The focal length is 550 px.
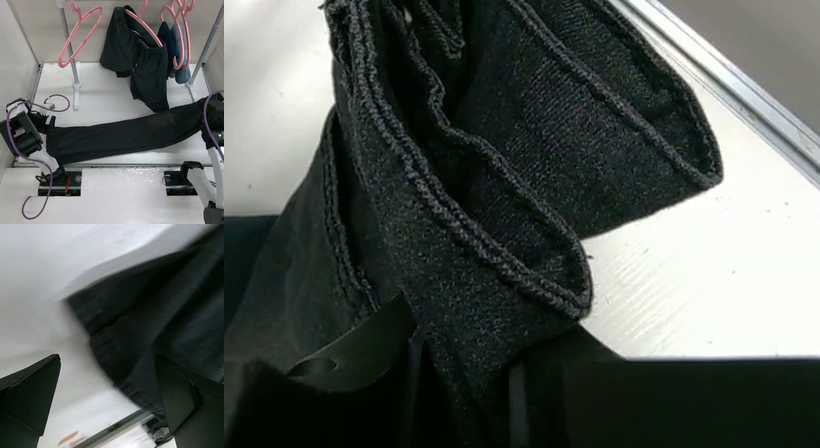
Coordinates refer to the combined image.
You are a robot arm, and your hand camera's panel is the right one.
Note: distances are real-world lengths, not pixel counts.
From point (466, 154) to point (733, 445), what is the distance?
0.233 ft

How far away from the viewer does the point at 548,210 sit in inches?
3.58

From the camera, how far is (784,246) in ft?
1.146

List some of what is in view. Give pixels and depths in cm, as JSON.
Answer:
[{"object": "trousers", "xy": [512, 129], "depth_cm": 10.1}]

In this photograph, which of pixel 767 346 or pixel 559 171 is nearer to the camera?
pixel 559 171

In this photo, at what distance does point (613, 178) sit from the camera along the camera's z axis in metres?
0.097

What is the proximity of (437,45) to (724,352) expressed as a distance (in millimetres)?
298

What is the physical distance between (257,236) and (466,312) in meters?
0.325

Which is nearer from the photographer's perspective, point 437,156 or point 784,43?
point 437,156

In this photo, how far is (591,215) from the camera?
0.101m

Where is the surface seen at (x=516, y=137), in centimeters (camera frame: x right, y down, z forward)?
(-0.1, -1.6, 10.1)

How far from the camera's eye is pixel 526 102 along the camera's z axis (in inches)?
3.88

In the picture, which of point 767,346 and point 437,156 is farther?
point 767,346

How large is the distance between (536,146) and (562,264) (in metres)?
0.023

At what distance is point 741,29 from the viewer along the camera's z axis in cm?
36.9

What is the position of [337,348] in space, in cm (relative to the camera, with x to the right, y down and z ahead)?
(-2.8, 1.9, 8.3)

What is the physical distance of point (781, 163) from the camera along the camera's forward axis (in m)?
0.358

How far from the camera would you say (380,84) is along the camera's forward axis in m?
0.089
